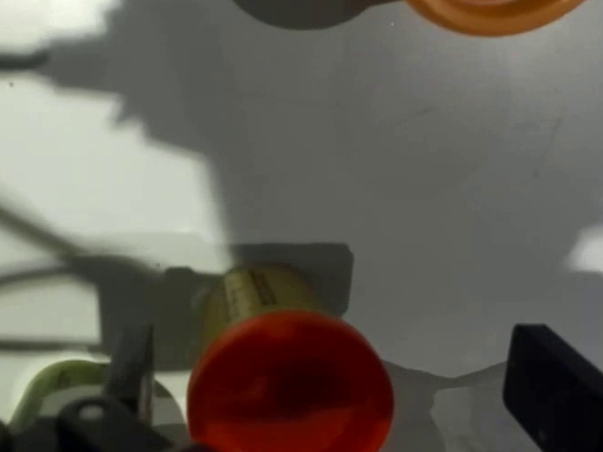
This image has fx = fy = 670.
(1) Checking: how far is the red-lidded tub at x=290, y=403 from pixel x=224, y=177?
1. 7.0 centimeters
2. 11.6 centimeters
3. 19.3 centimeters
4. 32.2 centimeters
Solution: 1.
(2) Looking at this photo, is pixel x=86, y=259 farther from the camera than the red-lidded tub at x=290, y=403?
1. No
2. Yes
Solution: 2.
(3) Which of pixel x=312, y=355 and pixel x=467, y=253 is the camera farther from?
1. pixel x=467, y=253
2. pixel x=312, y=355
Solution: 1.
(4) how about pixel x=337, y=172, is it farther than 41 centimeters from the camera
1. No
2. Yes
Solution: 1.
